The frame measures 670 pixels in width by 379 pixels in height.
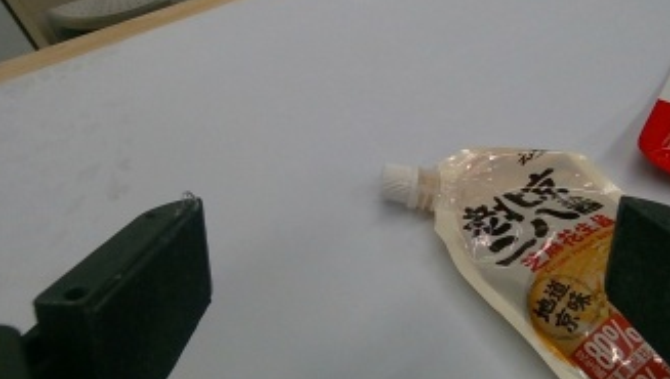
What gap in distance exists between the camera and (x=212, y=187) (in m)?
0.243

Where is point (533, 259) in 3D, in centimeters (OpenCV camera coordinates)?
(7.9, 2.8, 17.3)

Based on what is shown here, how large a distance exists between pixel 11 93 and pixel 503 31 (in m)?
0.363

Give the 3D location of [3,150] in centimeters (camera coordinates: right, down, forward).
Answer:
(-20.7, -2.4, 28.8)

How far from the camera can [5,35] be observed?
3.804ft

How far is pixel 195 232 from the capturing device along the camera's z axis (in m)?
0.089

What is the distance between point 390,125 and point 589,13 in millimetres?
196

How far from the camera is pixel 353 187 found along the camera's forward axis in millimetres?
230

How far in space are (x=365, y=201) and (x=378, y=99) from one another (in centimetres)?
8.6

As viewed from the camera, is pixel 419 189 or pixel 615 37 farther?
pixel 615 37

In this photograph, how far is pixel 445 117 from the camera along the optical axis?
0.853 ft

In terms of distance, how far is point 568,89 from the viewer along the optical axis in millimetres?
265

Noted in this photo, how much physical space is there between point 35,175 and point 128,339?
9.77 inches

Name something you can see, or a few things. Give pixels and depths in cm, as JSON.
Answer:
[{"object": "spouted sauce pouch", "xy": [541, 253], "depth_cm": 17.4}]

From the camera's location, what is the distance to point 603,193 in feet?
0.662

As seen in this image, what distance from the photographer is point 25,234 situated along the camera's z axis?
0.774 feet

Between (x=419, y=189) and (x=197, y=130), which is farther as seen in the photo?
(x=197, y=130)
